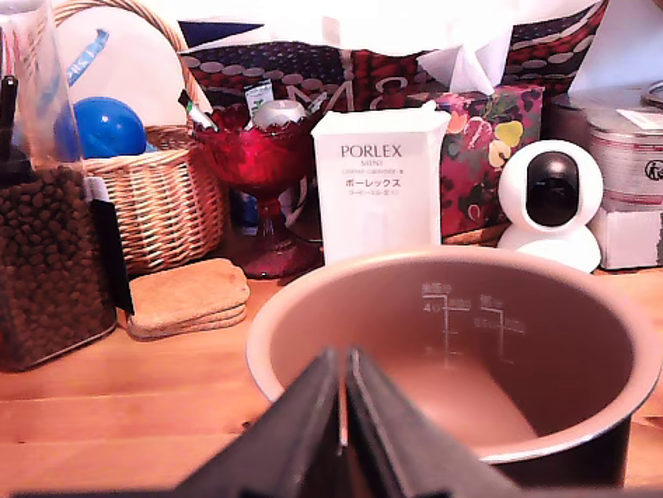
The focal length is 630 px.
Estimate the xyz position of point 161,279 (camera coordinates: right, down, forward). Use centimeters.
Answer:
(-14.5, 2.6, 54.2)

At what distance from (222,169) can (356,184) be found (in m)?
0.138

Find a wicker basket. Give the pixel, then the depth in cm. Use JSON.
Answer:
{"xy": [156, 208], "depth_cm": 54.6}

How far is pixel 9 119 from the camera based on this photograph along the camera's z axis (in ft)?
1.298

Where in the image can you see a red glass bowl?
[268,157]

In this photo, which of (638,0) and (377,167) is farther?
(638,0)

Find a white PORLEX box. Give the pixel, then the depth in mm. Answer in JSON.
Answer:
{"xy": [377, 185], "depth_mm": 459}

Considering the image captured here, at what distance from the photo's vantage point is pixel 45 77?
1.333 ft

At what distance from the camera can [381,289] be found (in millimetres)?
343

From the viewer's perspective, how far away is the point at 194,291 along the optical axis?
0.521 meters

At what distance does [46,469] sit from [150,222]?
0.771 ft

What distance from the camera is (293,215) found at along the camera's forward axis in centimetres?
58.1

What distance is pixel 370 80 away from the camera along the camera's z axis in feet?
1.790

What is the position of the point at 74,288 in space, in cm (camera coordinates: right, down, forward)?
(-18.7, 2.9, 46.2)

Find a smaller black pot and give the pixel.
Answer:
(583, 445)

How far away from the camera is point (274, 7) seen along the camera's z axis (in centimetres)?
68.5

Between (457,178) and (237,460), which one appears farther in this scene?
(457,178)

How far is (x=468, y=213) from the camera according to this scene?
57.2 centimetres

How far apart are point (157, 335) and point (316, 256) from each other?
0.160 meters

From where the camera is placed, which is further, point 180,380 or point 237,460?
point 180,380

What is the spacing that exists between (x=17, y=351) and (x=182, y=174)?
0.194 m
